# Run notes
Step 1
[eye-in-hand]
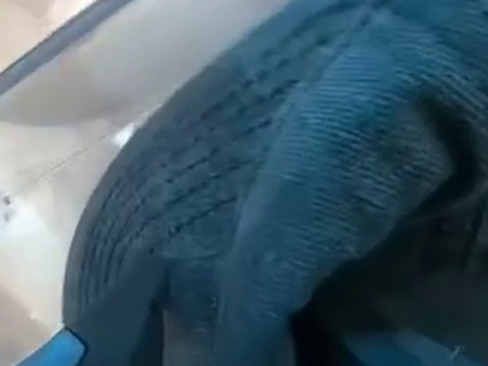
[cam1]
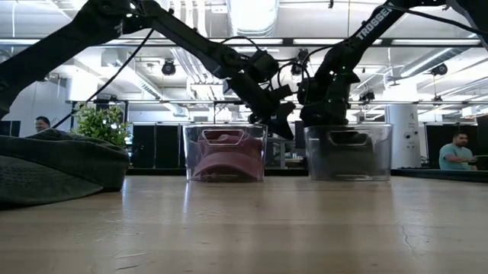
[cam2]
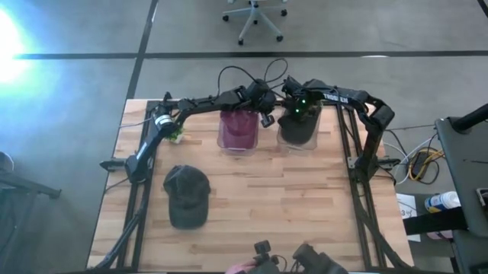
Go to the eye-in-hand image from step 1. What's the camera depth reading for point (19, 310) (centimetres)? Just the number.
17
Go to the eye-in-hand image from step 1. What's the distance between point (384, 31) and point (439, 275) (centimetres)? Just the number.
5
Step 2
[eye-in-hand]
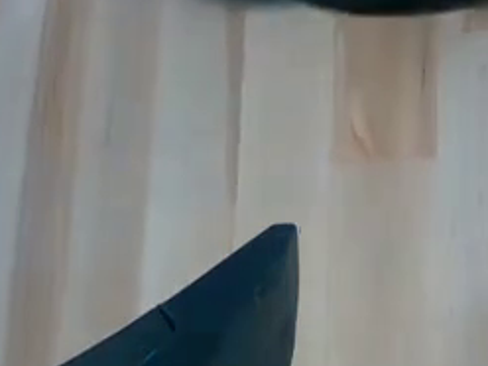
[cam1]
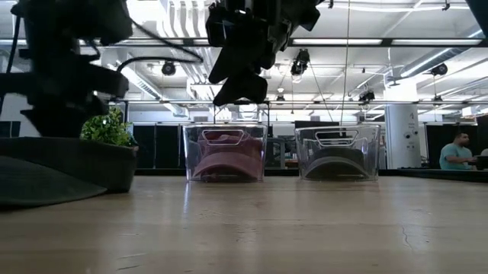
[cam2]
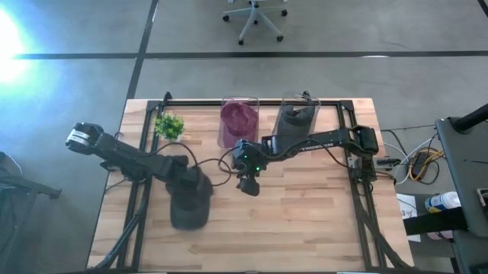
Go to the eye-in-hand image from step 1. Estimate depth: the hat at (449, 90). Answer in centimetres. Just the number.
9
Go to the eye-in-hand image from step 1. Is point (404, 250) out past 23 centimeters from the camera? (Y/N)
N
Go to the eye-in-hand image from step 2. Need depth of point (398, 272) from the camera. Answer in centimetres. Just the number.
23
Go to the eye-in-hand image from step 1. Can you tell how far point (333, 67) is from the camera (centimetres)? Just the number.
9
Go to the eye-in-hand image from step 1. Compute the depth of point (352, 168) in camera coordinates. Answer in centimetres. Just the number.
8
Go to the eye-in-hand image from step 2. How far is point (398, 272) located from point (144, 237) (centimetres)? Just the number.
12
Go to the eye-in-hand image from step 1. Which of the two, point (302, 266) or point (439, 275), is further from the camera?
point (439, 275)
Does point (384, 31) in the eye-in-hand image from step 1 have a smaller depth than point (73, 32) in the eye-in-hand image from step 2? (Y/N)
Y
